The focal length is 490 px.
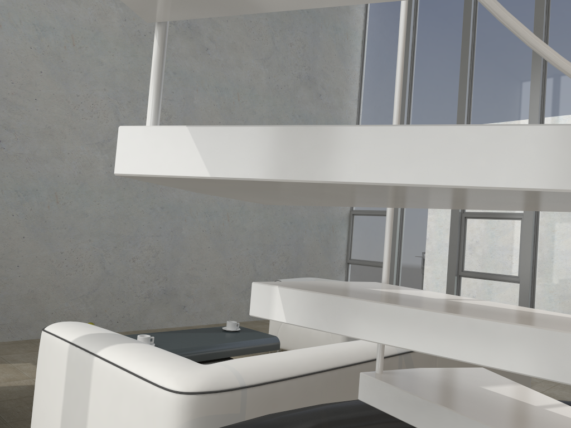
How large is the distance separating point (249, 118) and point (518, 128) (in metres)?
5.97

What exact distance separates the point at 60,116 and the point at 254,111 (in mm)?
2450

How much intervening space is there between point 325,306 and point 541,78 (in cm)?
622

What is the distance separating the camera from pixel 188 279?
566cm

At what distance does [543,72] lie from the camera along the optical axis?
19.6 ft

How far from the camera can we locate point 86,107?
188 inches

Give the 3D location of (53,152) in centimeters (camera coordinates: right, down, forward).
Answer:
(-214, -57, 456)

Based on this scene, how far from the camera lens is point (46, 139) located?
4.52 m

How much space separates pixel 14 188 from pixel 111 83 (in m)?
1.40

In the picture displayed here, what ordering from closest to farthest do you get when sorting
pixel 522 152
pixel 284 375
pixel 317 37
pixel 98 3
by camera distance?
1. pixel 522 152
2. pixel 284 375
3. pixel 98 3
4. pixel 317 37

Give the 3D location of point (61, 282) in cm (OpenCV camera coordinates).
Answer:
(-210, 65, 464)

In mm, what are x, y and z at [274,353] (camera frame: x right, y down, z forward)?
(-35, 449, 1588)

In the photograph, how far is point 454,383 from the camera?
1.07 m

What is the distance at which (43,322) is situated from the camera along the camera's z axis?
4535mm

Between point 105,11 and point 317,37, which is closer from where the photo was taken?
point 105,11

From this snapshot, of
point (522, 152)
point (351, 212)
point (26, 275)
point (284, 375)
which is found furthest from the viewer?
point (351, 212)

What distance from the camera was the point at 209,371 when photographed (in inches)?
51.9

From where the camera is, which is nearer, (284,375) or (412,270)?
(284,375)

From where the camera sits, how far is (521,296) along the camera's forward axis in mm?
5848

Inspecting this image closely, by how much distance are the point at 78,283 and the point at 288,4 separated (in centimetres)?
474

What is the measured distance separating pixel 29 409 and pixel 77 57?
3259 millimetres

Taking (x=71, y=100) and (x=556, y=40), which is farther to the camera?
(x=556, y=40)

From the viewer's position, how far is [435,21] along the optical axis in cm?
711
